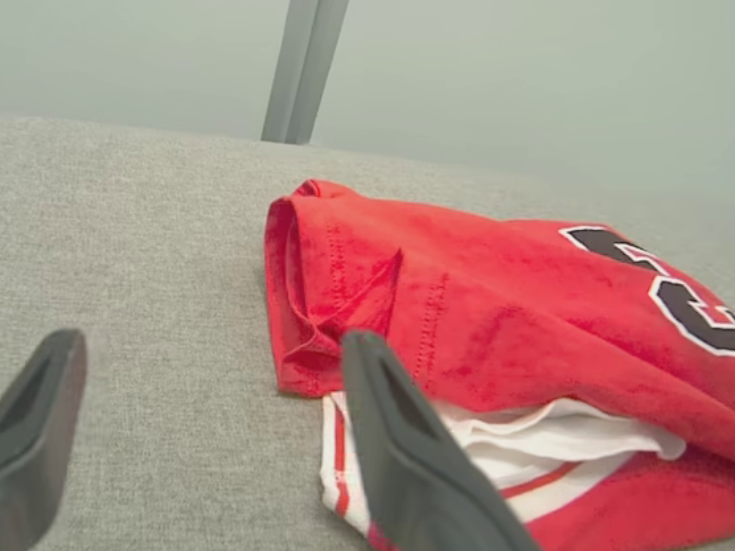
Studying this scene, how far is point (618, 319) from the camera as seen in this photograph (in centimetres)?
28.8

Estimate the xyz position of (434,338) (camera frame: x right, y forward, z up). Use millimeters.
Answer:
(23, 245, -23)

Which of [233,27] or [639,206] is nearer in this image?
[639,206]

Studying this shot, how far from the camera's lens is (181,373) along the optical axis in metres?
0.237

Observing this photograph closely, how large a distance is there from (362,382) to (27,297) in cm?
20.0

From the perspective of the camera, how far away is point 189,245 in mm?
311

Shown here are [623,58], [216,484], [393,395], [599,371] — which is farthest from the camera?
[623,58]

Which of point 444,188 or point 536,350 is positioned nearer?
point 536,350

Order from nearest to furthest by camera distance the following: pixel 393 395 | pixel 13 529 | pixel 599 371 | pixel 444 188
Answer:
pixel 13 529 < pixel 393 395 < pixel 599 371 < pixel 444 188

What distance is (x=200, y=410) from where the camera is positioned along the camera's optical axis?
0.743 feet

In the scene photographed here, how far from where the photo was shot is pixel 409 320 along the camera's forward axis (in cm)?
24.6

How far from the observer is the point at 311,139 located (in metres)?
0.852

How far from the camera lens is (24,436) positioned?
0.238ft

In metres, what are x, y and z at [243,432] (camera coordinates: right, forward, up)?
(-0.043, 0.225, -0.056)

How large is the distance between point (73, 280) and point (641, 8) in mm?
845

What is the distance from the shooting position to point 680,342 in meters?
0.287

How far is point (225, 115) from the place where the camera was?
78.3 cm

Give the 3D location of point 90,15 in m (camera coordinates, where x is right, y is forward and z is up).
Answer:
(-0.295, 0.668, 0.287)

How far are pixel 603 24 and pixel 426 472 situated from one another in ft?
3.012

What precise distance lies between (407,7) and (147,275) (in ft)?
2.041

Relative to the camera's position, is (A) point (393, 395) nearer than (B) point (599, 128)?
Yes

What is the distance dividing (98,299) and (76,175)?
0.388 feet

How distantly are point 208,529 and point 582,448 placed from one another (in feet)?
0.427
